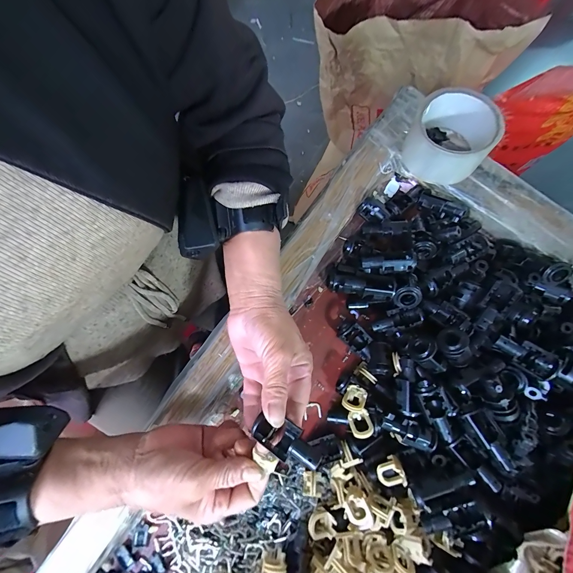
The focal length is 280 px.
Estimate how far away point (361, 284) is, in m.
0.290
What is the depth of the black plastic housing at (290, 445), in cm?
20.5
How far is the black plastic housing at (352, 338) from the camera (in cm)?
31.1
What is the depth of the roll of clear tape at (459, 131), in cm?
31.6
